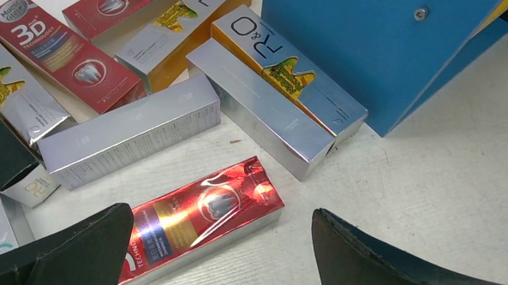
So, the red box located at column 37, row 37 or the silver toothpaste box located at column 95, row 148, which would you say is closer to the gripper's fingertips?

silver toothpaste box

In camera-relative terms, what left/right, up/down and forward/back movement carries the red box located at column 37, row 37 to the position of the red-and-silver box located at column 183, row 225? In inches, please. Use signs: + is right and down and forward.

[6.7, 7.5, -3.2]

